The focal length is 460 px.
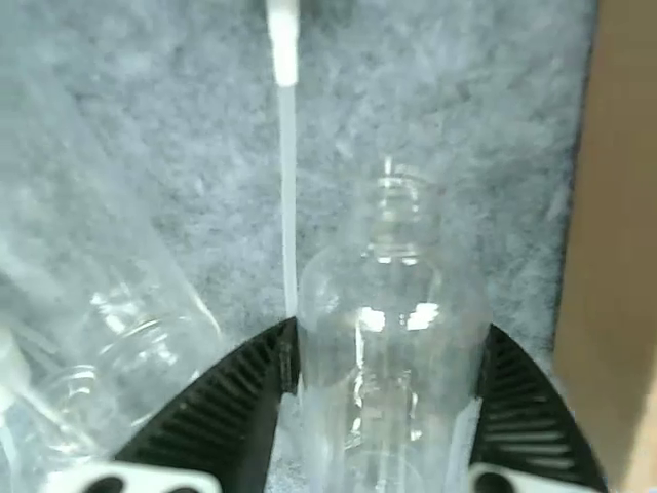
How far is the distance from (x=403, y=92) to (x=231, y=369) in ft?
0.227

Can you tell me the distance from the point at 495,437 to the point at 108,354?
0.360ft

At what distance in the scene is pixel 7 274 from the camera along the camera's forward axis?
0.121 m

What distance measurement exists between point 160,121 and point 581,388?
117 mm

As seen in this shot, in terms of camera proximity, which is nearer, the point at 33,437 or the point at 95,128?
the point at 95,128

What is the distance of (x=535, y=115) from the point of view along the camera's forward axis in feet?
0.321

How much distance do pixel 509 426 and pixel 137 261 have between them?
0.309 ft

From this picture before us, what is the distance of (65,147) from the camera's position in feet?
0.331

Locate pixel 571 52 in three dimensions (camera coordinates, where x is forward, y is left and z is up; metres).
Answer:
(0.091, -0.045, 0.038)

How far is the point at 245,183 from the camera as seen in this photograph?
10.6cm

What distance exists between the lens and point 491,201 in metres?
0.109

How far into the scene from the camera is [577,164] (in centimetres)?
10.5

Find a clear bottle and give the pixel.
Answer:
(390, 340)

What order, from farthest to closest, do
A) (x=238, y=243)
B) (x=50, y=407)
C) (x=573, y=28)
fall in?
1. (x=50, y=407)
2. (x=238, y=243)
3. (x=573, y=28)

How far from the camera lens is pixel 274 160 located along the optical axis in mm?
104

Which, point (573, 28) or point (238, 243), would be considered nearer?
point (573, 28)

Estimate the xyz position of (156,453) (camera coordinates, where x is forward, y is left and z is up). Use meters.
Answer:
(0.081, 0.032, -0.036)

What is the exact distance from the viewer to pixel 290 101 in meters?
0.097
